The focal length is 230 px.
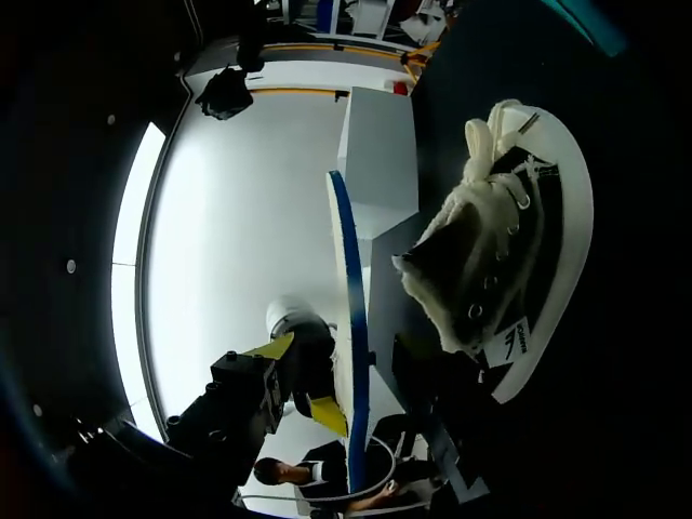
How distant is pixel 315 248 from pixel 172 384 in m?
1.877

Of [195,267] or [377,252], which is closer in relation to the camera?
[377,252]

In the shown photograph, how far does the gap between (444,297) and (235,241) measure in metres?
1.689

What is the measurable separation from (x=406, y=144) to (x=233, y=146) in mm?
1756

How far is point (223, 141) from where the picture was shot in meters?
1.596

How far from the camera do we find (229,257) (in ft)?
5.043

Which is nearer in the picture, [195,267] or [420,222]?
[420,222]

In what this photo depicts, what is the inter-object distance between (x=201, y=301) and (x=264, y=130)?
147.9cm

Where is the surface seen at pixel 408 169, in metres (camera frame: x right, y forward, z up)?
(0.117, 0.405, 0.168)

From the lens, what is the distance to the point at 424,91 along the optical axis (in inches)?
13.89

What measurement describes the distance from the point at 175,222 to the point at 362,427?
6.796 ft

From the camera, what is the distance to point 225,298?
59.55 inches

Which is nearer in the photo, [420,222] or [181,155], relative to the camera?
[420,222]

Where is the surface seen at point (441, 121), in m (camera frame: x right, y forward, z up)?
(0.154, 0.302, 0.220)

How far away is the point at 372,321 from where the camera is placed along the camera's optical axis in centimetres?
69.4

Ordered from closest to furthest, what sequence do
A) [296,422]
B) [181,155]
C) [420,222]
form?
[420,222]
[296,422]
[181,155]

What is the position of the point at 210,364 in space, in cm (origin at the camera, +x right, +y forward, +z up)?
(-110.3, 145.5, -87.3)

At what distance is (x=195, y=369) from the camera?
1436 mm

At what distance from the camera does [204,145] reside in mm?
1584

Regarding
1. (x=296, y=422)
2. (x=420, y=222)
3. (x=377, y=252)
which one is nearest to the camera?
(x=420, y=222)

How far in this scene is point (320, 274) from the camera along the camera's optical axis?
1594 millimetres

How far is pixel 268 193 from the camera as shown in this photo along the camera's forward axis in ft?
5.231

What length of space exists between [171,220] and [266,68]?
5.277ft
